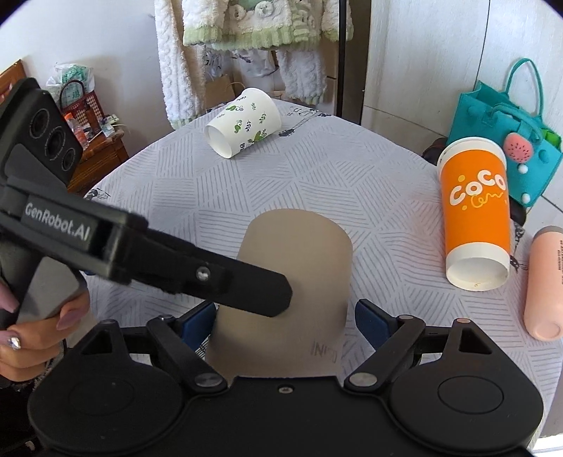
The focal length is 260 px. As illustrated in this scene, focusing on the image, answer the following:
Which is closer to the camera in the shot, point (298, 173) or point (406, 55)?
point (298, 173)

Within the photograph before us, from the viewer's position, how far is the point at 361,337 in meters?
0.180

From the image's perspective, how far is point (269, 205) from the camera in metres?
0.263

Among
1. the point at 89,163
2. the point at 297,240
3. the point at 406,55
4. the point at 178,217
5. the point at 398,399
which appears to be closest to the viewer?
the point at 398,399

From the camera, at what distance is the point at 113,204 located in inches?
11.15

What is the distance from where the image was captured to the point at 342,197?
0.266m

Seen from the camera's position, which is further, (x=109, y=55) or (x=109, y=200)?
(x=109, y=55)

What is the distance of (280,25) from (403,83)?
426 millimetres

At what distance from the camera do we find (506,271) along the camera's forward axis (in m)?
0.153

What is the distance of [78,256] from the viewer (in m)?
0.057

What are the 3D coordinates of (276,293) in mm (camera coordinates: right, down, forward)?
(-3, 20, 106)

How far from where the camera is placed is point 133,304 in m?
0.201

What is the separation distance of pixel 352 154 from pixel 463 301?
217 millimetres

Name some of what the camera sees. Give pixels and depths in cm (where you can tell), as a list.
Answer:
- white leaf-print cup (243, 123): 28.5 cm
- plain tan paper cup (299, 281): 11.4 cm
- teal felt bag (500, 127)
- peach bottle (544, 281)
- round table (317, 176): 28.7 cm

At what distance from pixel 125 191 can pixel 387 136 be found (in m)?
0.859

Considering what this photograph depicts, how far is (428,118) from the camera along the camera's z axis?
0.679m

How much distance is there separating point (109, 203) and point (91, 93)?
103.5 centimetres

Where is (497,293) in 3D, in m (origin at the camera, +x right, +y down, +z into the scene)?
(0.210, 0.047, 0.190)
